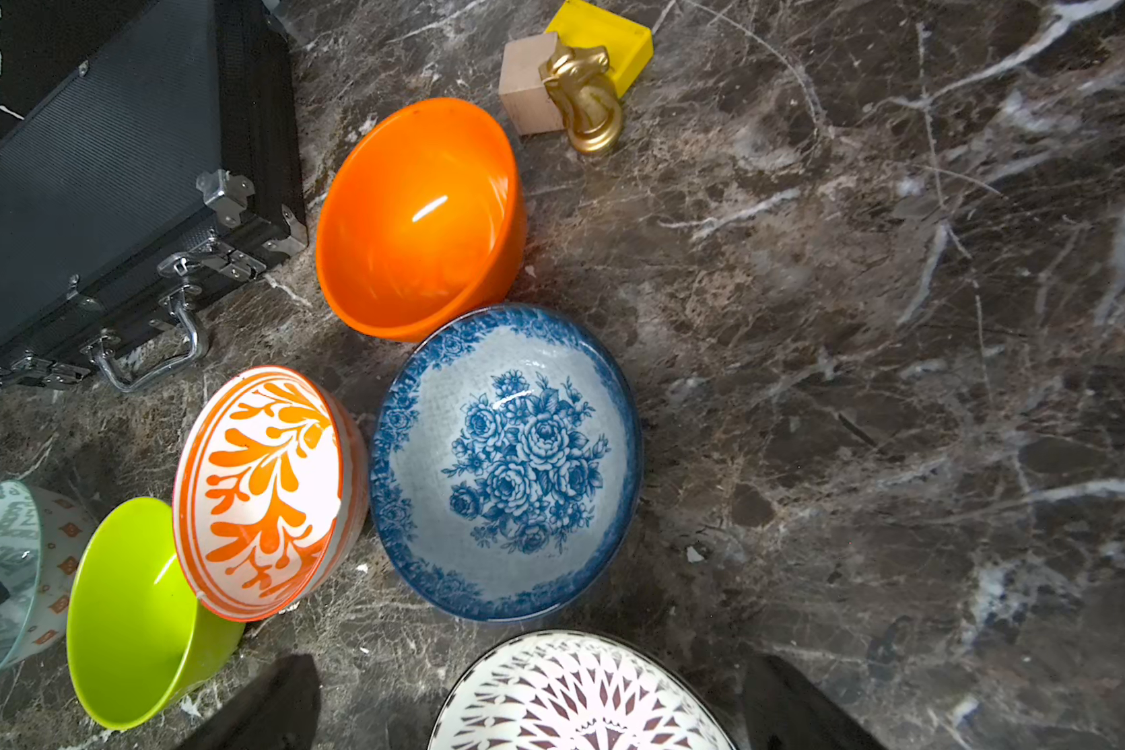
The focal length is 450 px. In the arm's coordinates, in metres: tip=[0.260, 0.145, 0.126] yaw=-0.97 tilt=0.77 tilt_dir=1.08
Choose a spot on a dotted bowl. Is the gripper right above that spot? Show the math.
Dotted bowl: at (583, 727)
Where the gripper would land: (635, 591)
Error right in the picture ≈ -0.021 m
Error up in the picture ≈ -0.049 m
Picture right, in the arm's axes = (cos(yaw), sin(yaw)) = (cos(-0.97), sin(-0.97)) = (0.565, -0.825)
Picture up, in the arm's axes = (-sin(yaw), cos(yaw)) = (0.825, 0.565)
Move = error right × picture right + error up × picture up = -0.021 × (0.565, -0.825) + (-0.049) × (0.825, 0.565) = (-0.052, -0.010) m
New position = tip + move = (0.260, 0.145) + (-0.052, -0.010) = (0.208, 0.135) m
Length of the move = √((-0.052)² + (-0.010)²) = 0.053 m
Lined up (within 0.02 m)? 0.053 ≥ 0.02, so no
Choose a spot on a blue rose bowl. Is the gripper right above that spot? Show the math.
Blue rose bowl: at (507, 460)
Where the gripper would land: (635, 591)
Error right in the picture ≈ -0.058 m
Error up in the picture ≈ 0.055 m
Picture right, in the arm's axes = (cos(yaw), sin(yaw)) = (cos(-0.97), sin(-0.97)) = (0.565, -0.825)
Picture up, in the arm's axes = (-sin(yaw), cos(yaw)) = (0.825, 0.565)
Move = error right × picture right + error up × picture up = -0.058 × (0.565, -0.825) + 0.055 × (0.825, 0.565) = (0.013, 0.079) m
New position = tip + move = (0.260, 0.145) + (0.013, 0.079) = (0.273, 0.224) m
Length of the move = √(0.013² + 0.079²) = 0.080 m
Lined up (within 0.02 m)? 0.080 ≥ 0.02, so no
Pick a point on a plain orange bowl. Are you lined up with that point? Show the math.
Plain orange bowl: at (416, 218)
Where the gripper would land: (635, 591)
Error right in the picture ≈ -0.106 m
Error up in the picture ≈ 0.180 m
Picture right, in the arm's axes = (cos(yaw), sin(yaw)) = (cos(-0.97), sin(-0.97)) = (0.565, -0.825)
Picture up, in the arm's axes = (-sin(yaw), cos(yaw)) = (0.825, 0.565)
Move = error right × picture right + error up × picture up = -0.106 × (0.565, -0.825) + 0.180 × (0.825, 0.565) = (0.089, 0.189) m
New position = tip + move = (0.260, 0.145) + (0.089, 0.189) = (0.349, 0.334) m
Length of the move = √(0.089² + 0.189²) = 0.209 m
Lined up (within 0.02 m)? 0.209 ≥ 0.02, so no
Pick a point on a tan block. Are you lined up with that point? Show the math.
Tan block: at (526, 83)
Where the gripper would land: (635, 591)
Error right in the picture ≈ -0.040 m
Error up in the picture ≈ 0.237 m
Picture right, in the arm's axes = (cos(yaw), sin(yaw)) = (cos(-0.97), sin(-0.97)) = (0.565, -0.825)
Picture up, in the arm's axes = (-sin(yaw), cos(yaw)) = (0.825, 0.565)
Move = error right × picture right + error up × picture up = -0.040 × (0.565, -0.825) + 0.237 × (0.825, 0.565) = (0.173, 0.167) m
New position = tip + move = (0.260, 0.145) + (0.173, 0.167) = (0.433, 0.312) m
Length of the move = √(0.173² + 0.167²) = 0.240 m
Lined up (within 0.02 m)? 0.240 ≥ 0.02, so no
